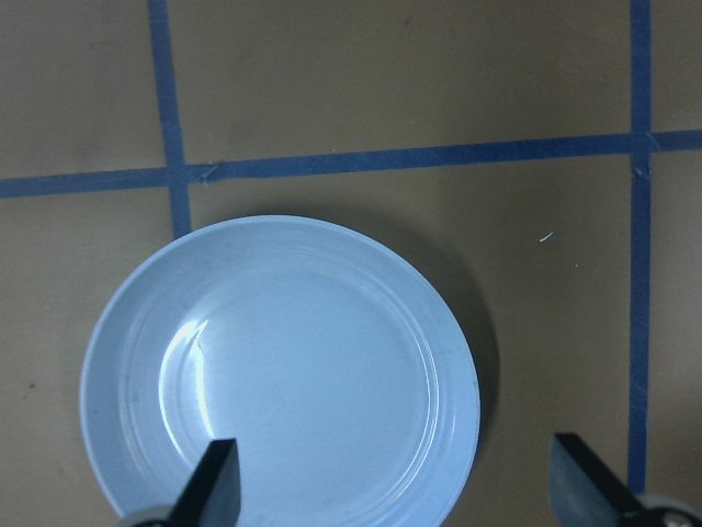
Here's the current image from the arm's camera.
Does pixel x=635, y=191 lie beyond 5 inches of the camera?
yep
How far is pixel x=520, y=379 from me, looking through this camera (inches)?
roughly 10.7 inches
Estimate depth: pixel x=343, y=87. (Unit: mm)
roughly 256 millimetres
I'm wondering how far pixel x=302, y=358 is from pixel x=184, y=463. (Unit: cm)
roughly 8.9 centimetres
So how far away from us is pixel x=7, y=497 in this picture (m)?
roughly 0.293 metres
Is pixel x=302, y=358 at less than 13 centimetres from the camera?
nope
